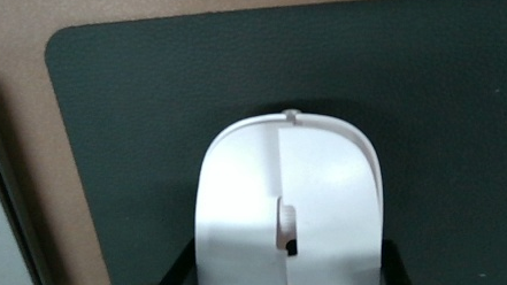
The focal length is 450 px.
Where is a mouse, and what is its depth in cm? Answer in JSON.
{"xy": [289, 220], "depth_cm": 12.6}
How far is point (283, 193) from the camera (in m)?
0.12
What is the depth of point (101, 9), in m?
0.13
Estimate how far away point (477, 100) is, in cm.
14.6
